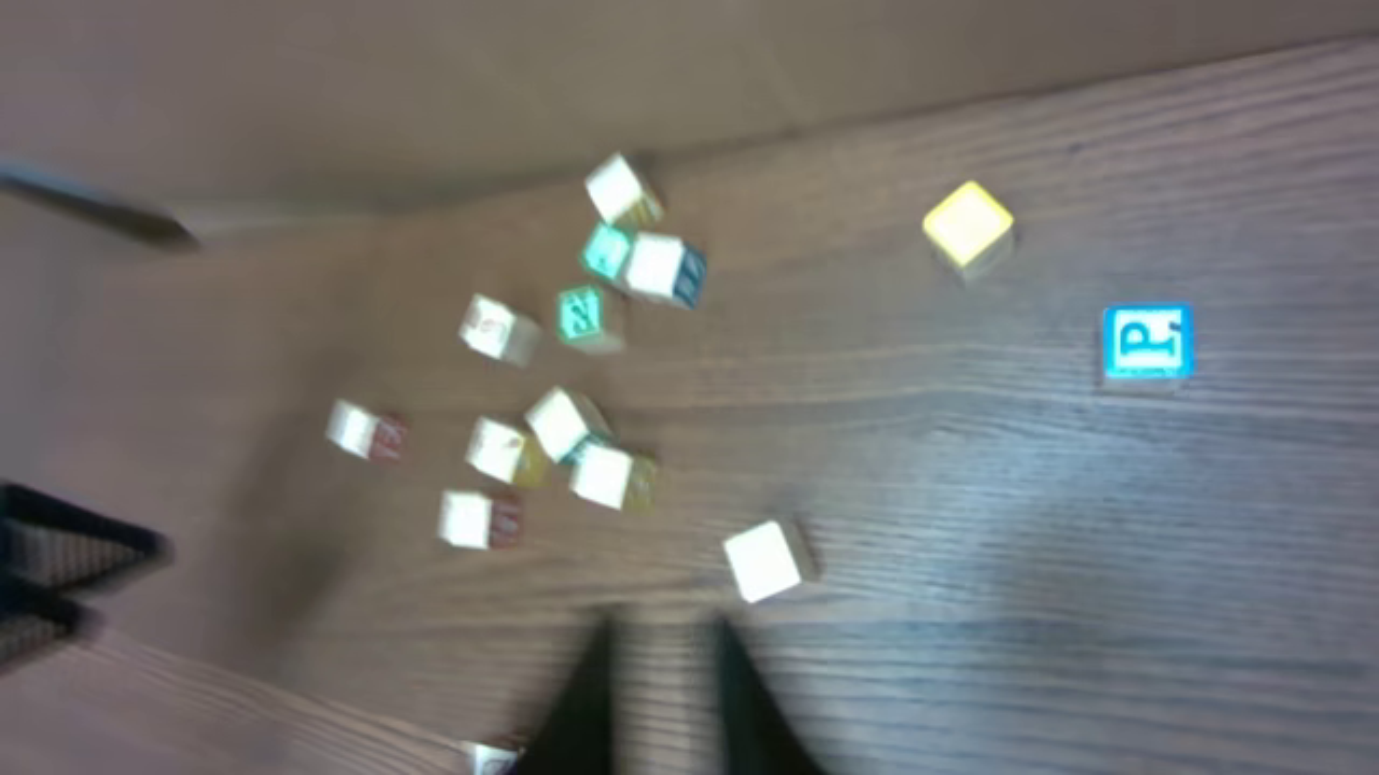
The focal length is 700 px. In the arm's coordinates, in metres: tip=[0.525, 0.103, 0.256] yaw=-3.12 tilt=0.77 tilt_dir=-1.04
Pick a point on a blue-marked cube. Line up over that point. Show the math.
Blue-marked cube: pixel (1147, 330)
Going straight down, the gripper lands at: (925, 575)
Gap right in the picture ≈ 0.096 m
Gap up in the picture ≈ 0.099 m
Picture right, in the arm's axes = (cos(yaw), sin(yaw)) = (cos(-3.12), sin(-3.12)) = (-1.000, -0.022)
Picture up, in the arm's axes = (-sin(yaw), cos(yaw)) = (0.022, -1.000)
Move = gap right × picture right + gap up × picture up = 0.096 × (-1.000, -0.022) + 0.099 × (0.022, -1.000) = (-0.094, -0.101) m
Target = tip + move = (0.525, 0.103) + (-0.094, -0.101) = (0.431, 0.002) m
Distance to move = √((-0.094)² + (-0.101)²) = 0.138 m
Lined up to begin with (within 0.02 m)? 0.138 ≥ 0.02, so no
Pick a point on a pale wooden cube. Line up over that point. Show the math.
Pale wooden cube: pixel (500, 332)
Going straight down, the gripper lands at: (925, 575)
Gap right in the picture ≈ -0.242 m
Gap up in the picture ≈ 0.143 m
Picture right, in the arm's axes = (cos(yaw), sin(yaw)) = (cos(-3.12), sin(-3.12)) = (-1.000, -0.022)
Picture up, in the arm's axes = (-sin(yaw), cos(yaw)) = (0.022, -1.000)
Move = gap right × picture right + gap up × picture up = -0.242 × (-1.000, -0.022) + 0.143 × (0.022, -1.000) = (0.245, -0.138) m
Target = tip + move = (0.525, 0.103) + (0.245, -0.138) = (0.770, -0.035) m
Distance to move = √(0.245² + (-0.138)²) = 0.281 m
Lined up to begin with (within 0.02 m)? 0.281 ≥ 0.02, so no
